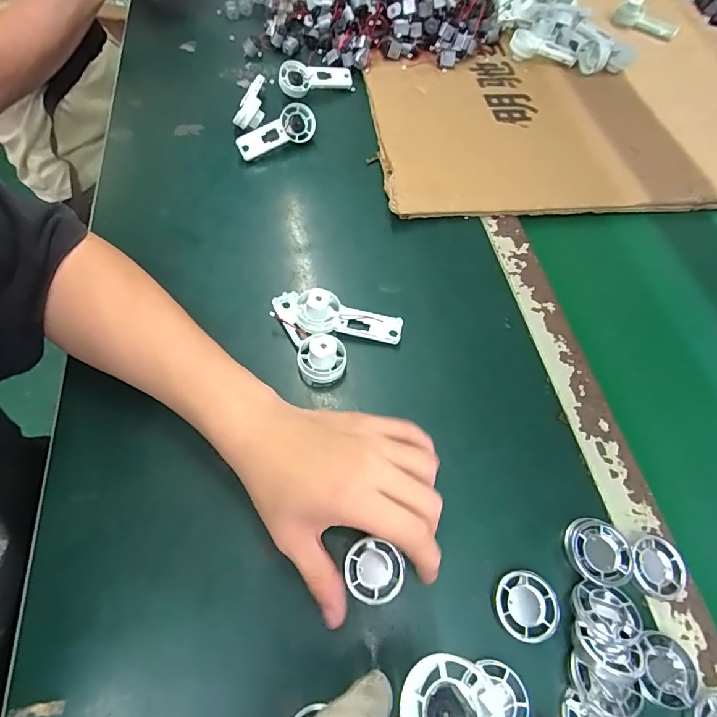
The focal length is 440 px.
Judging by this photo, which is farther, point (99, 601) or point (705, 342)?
point (705, 342)

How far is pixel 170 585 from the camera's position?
288mm

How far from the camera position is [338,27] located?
1.993ft

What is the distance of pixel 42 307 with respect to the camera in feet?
1.039

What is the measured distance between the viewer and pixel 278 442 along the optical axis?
279 millimetres

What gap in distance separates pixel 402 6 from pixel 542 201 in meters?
0.335

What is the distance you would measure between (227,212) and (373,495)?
1.087 feet

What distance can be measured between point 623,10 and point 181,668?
0.955 metres

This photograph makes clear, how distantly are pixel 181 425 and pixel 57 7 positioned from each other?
63.5 cm

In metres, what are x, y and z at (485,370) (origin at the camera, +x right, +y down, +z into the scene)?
(0.108, 0.010, 0.377)

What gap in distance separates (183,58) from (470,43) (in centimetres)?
40.9

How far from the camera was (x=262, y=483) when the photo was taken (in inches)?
11.04

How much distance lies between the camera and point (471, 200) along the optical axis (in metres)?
0.478

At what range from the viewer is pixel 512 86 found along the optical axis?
1.937 feet

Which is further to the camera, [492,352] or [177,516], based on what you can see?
[492,352]

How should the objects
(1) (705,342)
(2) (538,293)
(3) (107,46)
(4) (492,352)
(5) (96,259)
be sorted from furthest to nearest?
(3) (107,46) > (1) (705,342) > (2) (538,293) > (4) (492,352) > (5) (96,259)

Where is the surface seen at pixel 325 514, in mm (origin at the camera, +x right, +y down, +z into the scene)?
(-20, 93, 265)

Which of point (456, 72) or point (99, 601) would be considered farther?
point (456, 72)

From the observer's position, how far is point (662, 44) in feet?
2.131

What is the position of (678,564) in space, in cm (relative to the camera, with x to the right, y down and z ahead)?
(21.8, 14.0, 30.3)

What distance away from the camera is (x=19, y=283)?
296 mm

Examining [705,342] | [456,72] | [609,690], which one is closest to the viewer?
[609,690]

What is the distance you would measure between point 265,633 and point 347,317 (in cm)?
24.1
